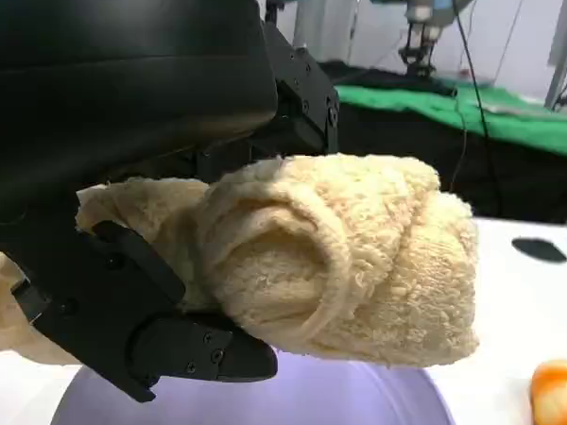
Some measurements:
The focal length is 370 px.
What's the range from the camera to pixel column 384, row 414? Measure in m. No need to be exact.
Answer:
0.21 m
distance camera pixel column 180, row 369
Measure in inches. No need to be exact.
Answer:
4 in
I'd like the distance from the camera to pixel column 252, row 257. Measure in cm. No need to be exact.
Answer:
10 cm
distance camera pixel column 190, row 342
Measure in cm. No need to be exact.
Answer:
10 cm
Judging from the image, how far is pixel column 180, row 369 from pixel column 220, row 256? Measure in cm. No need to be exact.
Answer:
3 cm
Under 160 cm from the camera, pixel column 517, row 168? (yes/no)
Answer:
Yes
